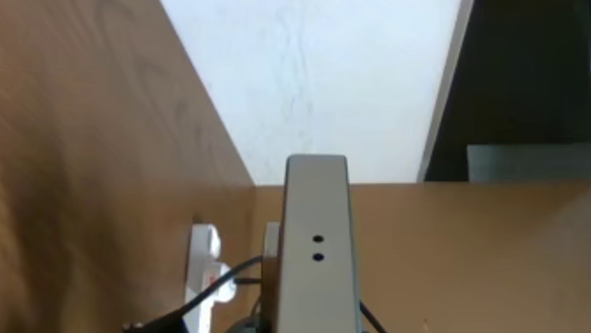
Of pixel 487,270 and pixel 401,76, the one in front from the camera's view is pixel 401,76.
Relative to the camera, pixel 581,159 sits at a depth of 46.7 in.
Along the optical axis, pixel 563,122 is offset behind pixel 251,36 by 13.3 in.
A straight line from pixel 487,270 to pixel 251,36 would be 27.0 in long.
